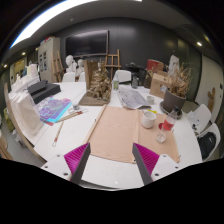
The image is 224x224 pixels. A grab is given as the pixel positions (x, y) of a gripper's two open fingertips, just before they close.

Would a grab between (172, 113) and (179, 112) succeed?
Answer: Yes

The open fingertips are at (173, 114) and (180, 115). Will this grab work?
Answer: No

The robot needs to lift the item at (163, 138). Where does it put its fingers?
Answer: [[170, 108], [178, 115]]

